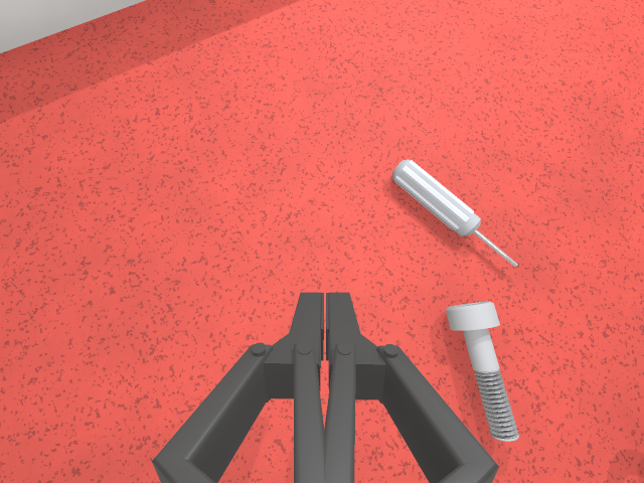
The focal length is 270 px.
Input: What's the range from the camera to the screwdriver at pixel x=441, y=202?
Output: 202 mm.
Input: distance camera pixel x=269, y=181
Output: 219 mm.
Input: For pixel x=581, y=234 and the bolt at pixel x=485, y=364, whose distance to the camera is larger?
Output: Pixel x=581, y=234.
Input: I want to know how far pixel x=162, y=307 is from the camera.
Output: 191 mm.
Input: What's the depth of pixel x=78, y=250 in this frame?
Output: 198 mm.
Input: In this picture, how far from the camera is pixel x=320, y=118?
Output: 237 mm.
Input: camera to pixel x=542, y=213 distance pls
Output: 224 mm.
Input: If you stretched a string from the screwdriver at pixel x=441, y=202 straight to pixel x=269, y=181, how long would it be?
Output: 135 mm.
